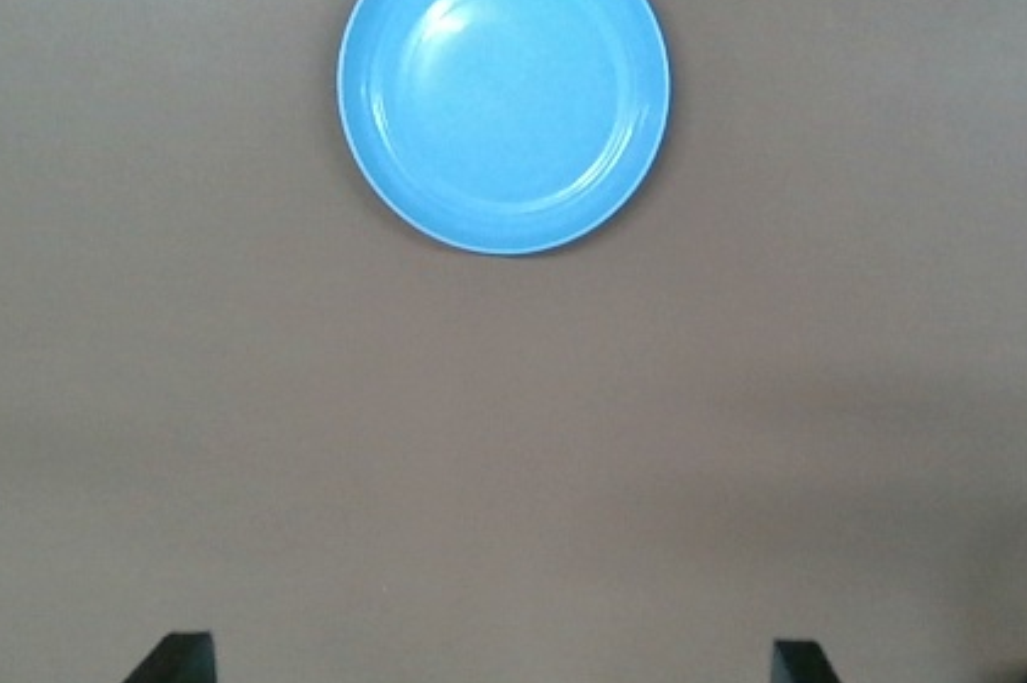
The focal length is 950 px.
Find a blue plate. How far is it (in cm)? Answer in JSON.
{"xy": [501, 71], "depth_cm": 57.6}
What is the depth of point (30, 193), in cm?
59.7
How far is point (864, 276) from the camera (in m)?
0.611
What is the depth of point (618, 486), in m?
0.638
